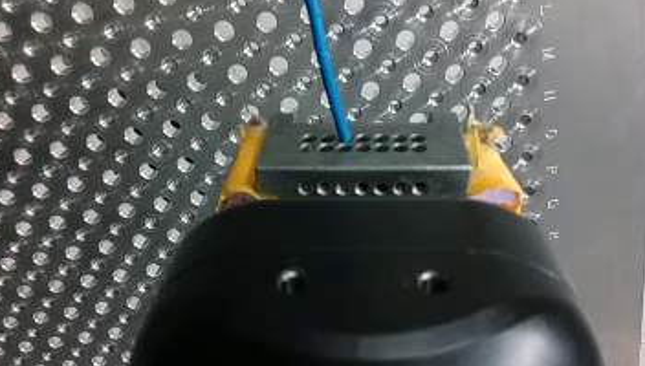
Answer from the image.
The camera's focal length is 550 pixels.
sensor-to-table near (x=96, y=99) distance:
27.3 cm
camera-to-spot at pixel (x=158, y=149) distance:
28.4 cm
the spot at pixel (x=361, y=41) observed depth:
25.3 cm
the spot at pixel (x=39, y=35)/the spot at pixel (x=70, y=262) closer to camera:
The spot at pixel (x=39, y=35)
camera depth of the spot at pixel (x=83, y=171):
29.2 cm
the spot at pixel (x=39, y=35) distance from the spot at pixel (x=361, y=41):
14.8 cm
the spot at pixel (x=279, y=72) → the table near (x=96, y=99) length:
9.1 cm
